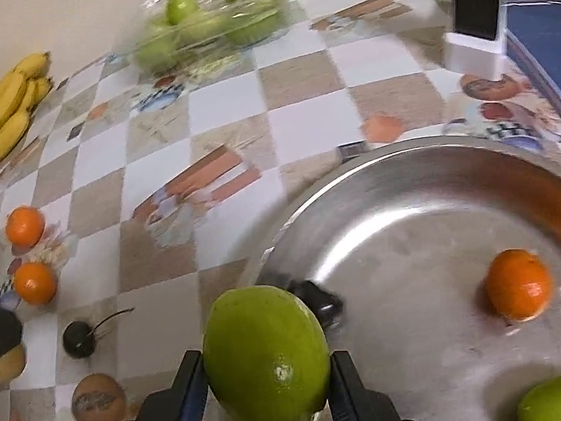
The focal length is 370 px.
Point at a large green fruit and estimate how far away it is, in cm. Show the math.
Position in the image: (265, 334)
Edge pixels: (204, 366), (329, 366)
Size in the image = 329 - 204 = 125 px
Physical size ≈ 3.8 cm
Distance from the camera = focal length * physical size / size in the image = 370 * 3.8 / 125 = 11.2 cm
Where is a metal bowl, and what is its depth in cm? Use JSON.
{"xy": [447, 151], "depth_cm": 18.4}
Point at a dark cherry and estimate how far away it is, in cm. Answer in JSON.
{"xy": [324, 303], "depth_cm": 18.5}
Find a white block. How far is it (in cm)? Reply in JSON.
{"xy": [474, 57], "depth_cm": 21.9}
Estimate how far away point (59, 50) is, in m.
0.416
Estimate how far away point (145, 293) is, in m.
0.249
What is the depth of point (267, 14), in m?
0.290
